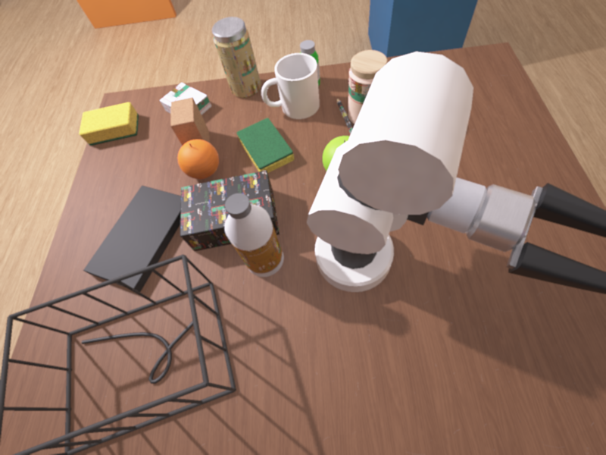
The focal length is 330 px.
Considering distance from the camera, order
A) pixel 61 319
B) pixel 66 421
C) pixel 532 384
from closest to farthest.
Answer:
pixel 532 384, pixel 66 421, pixel 61 319

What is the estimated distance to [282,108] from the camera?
72.6 cm

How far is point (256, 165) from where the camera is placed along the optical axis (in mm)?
635

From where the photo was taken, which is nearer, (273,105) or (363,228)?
(363,228)

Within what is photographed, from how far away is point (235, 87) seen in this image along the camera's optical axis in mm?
730

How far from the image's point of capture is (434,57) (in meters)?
0.266

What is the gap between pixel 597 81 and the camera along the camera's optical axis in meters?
1.655

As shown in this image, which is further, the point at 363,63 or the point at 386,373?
the point at 363,63

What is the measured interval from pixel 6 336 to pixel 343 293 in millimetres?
444

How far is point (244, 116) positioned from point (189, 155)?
7.39 inches

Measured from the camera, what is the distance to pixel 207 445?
1.428 ft

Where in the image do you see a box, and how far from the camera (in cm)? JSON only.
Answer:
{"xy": [138, 237], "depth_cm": 57.8}

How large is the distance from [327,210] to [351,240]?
0.059 m

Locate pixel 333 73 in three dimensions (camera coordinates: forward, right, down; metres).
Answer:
(0.766, 0.070, -0.354)

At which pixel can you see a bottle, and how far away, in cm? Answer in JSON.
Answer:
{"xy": [253, 236], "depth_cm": 43.3}

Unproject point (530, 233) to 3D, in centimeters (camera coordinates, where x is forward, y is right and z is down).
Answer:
(53.1, 36.2, 0.9)

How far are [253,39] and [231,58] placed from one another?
170.4cm

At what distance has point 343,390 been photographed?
450 mm

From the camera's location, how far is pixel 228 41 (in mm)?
638
